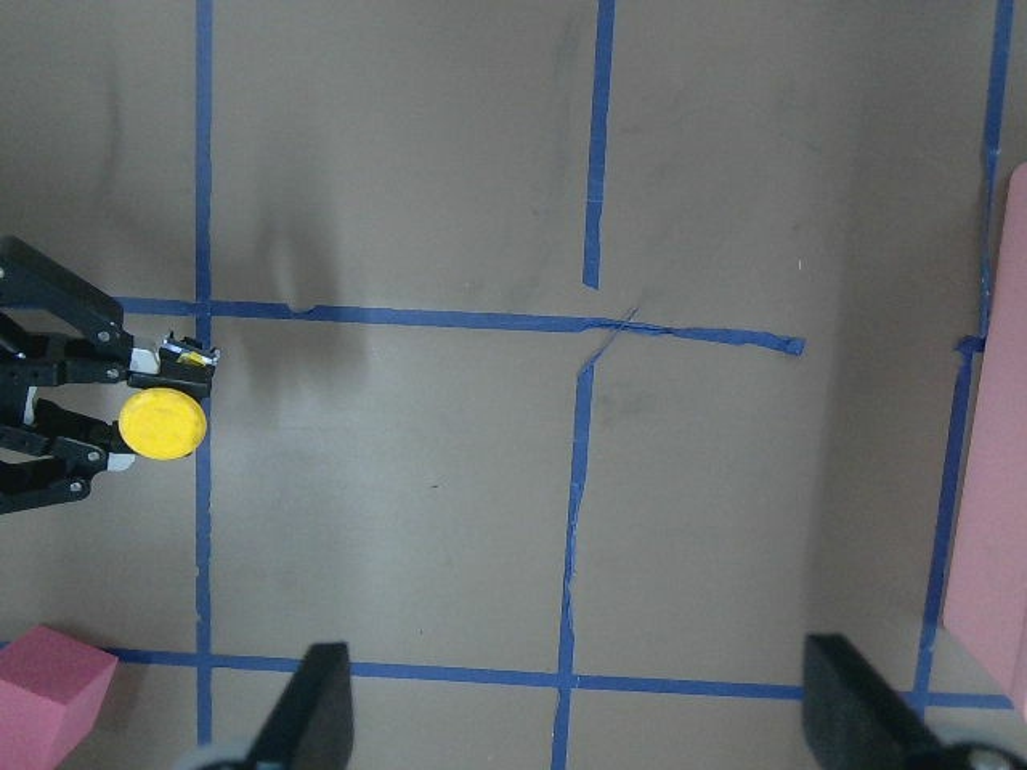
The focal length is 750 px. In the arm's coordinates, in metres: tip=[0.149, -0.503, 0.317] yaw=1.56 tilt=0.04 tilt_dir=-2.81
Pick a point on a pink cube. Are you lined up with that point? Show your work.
Pink cube: at (55, 677)
Where the gripper would land: (547, 444)
Error right in the image ≈ -0.311 m
Error up in the image ≈ -0.139 m
Image right, in the arm's axes = (cos(yaw), sin(yaw)) = (cos(1.56), sin(1.56)) = (0.011, 1.000)
Image up, in the arm's axes = (-sin(yaw), cos(yaw)) = (-1.000, 0.011)
Move = error right × image right + error up × image up = -0.311 × (0.011, 1.000) + (-0.139) × (-1.000, 0.011) = (0.136, -0.313) m
Target = tip + move = (0.149, -0.503) + (0.136, -0.313) = (0.285, -0.816) m
Length of the move = √(0.136² + (-0.313)²) = 0.341 m
Lined up (within 0.02 m)? 0.341 ≥ 0.02, so no
